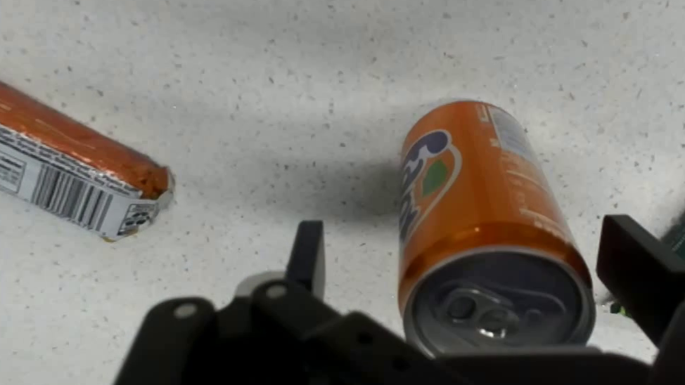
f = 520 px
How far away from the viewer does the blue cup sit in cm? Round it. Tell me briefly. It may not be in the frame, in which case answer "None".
None

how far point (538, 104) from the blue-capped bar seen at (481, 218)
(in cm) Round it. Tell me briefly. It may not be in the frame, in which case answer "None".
None

